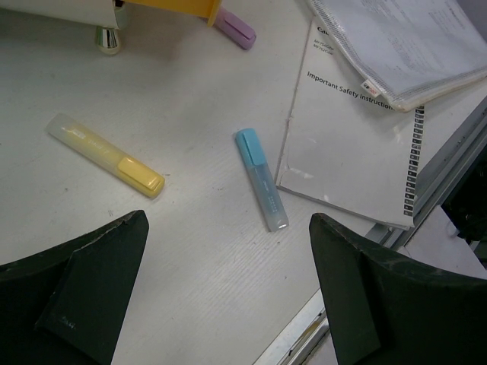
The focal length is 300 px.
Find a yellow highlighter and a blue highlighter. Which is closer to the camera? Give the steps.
Yellow highlighter: at (63, 127), depth ≈ 27.8 cm
Blue highlighter: at (247, 140), depth ≈ 32.6 cm
Comparison: 27.8 < 32.6
Answer: yellow highlighter
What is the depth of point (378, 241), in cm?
36.6
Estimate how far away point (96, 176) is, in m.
0.29
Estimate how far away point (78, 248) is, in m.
0.10
